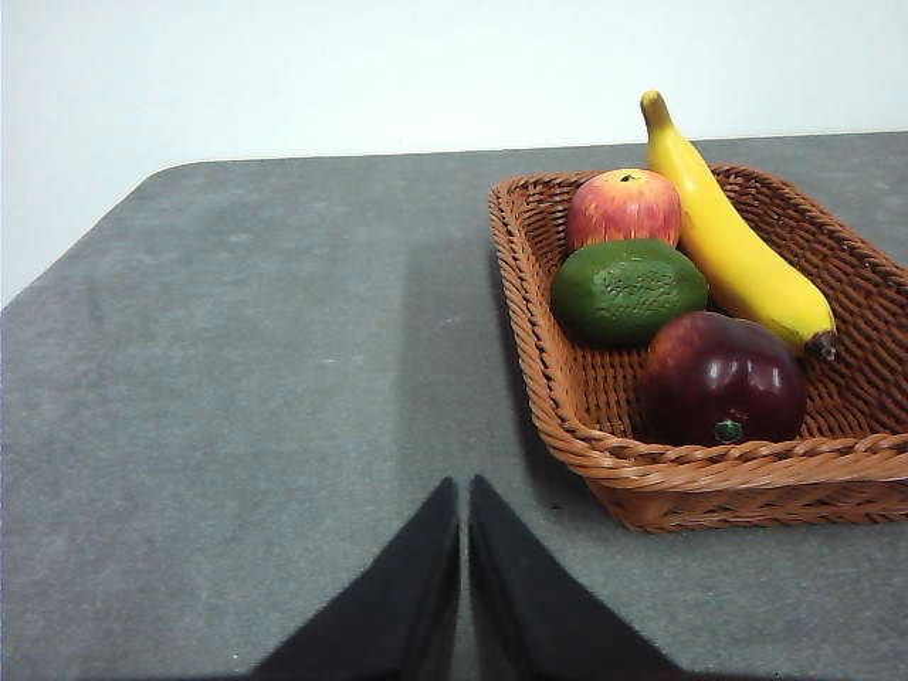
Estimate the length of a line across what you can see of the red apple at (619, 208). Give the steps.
Actual size ≈ 6.5 cm
Opposite edges: (568, 211), (680, 206)
Apparent size = √((680 − 568)² + (211 − 206)²) = 112 px
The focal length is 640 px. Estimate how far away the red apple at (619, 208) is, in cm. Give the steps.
Distance = focal length × actual size ÷ apparent size = 640 × 6.5 ÷ 112 = 37.1 cm
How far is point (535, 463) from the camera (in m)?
0.295
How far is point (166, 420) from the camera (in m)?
0.329
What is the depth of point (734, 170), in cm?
43.9
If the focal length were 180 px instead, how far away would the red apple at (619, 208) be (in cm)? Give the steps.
Distance = focal length × actual size ÷ apparent size = 180 × 6.5 ÷ 112 = 10.4 cm
